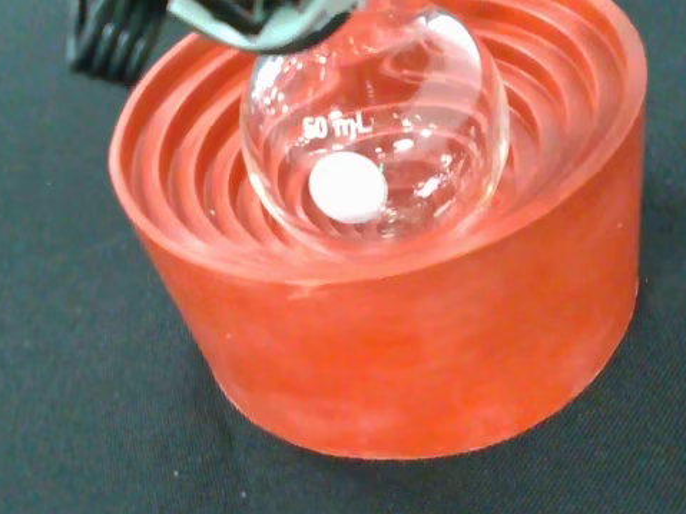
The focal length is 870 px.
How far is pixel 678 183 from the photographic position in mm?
194

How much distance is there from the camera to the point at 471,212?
154 millimetres

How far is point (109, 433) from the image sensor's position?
17.7 centimetres

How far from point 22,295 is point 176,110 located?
7.2cm

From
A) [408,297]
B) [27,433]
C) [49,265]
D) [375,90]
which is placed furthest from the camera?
[49,265]

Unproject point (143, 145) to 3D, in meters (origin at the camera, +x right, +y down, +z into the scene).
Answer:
(-0.037, -0.021, 0.166)

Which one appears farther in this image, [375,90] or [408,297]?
[375,90]

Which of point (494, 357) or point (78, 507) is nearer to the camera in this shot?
point (494, 357)

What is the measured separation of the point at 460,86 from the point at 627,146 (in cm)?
3.1

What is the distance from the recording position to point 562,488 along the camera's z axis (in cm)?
14.7

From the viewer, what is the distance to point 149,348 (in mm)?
192

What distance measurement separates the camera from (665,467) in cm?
14.6

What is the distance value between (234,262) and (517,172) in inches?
2.19

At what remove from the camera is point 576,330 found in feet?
0.484

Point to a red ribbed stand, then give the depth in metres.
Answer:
(407,328), 0.131 metres

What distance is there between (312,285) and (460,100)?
46 millimetres

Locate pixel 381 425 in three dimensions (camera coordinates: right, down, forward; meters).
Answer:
(0.007, 0.029, 0.150)

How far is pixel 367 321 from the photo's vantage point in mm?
130
